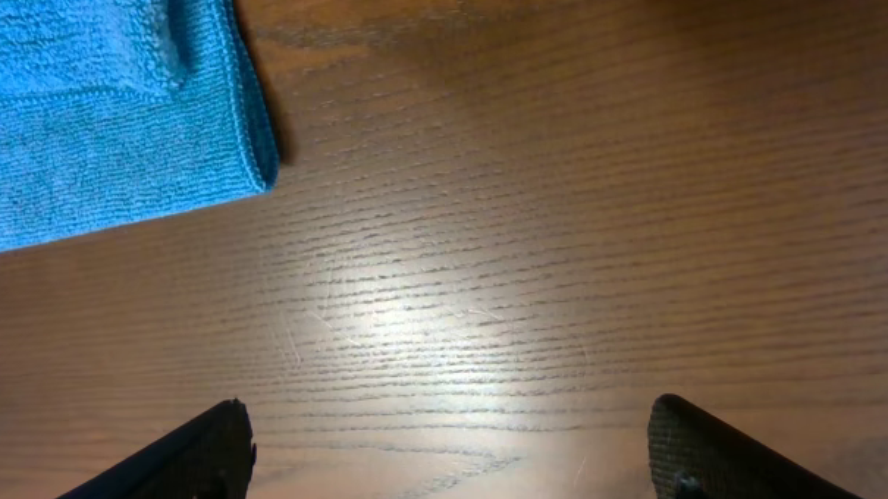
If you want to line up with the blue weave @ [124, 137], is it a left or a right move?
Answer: From what I can see, left.
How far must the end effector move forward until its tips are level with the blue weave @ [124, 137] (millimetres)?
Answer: Approx. 100 mm.
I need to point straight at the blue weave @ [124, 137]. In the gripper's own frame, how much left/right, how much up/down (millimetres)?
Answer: It's 114 mm left and 41 mm up in the gripper's frame.
